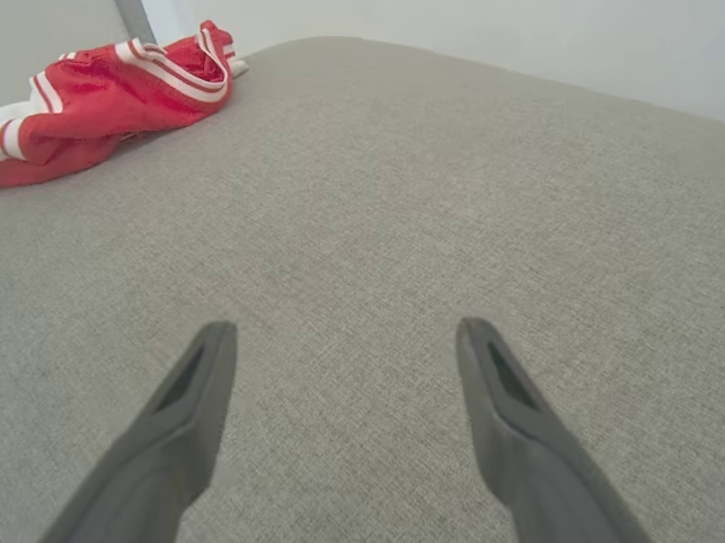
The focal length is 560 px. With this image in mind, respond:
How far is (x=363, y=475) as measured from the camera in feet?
0.61

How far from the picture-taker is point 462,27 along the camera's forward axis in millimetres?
651

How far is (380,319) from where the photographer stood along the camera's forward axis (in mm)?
238

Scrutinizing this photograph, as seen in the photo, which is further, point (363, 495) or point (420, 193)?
point (420, 193)

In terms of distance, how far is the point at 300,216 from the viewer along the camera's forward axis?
1.001ft

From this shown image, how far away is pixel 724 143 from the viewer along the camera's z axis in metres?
0.32

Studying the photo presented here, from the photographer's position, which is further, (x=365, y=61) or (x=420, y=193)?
(x=365, y=61)

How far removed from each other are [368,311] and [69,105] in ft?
0.95

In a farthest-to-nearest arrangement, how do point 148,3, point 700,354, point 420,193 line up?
point 148,3 → point 420,193 → point 700,354

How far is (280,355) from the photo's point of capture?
234 millimetres

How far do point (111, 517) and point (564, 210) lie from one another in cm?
25.4

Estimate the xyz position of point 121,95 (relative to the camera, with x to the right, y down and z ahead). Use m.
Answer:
(-0.170, -0.125, 0.399)

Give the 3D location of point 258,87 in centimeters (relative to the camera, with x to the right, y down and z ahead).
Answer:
(-8.6, -15.3, 47.3)

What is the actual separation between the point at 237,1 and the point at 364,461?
3.054 feet

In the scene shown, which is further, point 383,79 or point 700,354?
point 383,79

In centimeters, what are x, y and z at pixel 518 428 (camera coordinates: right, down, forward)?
(2.4, 2.4, 8.0)

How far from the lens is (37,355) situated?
0.897 feet

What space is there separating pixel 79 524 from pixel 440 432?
146mm

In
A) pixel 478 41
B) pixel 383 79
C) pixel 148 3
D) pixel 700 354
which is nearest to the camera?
pixel 700 354

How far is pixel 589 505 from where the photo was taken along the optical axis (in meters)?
0.07

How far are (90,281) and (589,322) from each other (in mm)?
255

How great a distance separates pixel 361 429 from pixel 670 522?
104 millimetres

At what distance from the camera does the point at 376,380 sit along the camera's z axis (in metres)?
0.21
